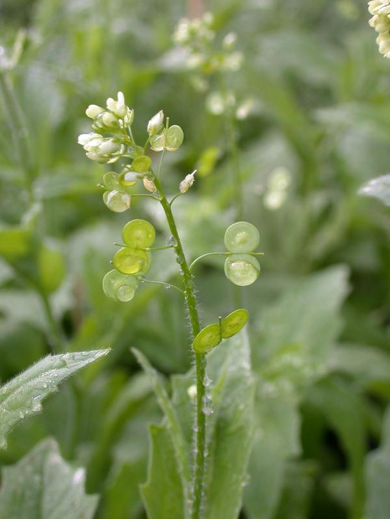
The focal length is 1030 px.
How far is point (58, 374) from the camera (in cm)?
17.3
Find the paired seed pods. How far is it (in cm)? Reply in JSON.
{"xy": [220, 331], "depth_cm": 17.1}
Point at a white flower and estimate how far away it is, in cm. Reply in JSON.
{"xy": [101, 147], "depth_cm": 16.5}
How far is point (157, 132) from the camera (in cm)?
17.0
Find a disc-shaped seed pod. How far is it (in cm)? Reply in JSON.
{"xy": [132, 261], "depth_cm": 16.9}
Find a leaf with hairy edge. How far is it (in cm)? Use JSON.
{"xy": [169, 422], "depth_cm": 20.0}
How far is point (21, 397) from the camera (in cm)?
17.8
